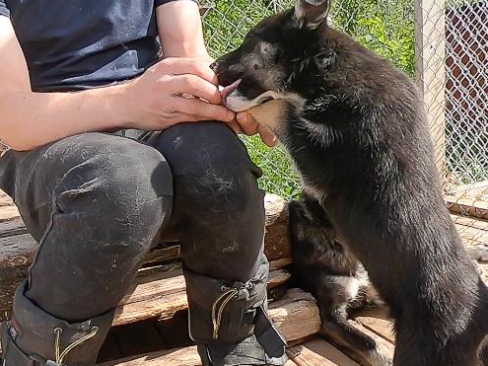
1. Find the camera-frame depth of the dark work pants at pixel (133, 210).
0.906 metres
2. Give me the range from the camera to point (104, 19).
1.124 metres
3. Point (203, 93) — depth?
0.991 metres
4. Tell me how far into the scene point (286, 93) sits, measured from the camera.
1.106 metres
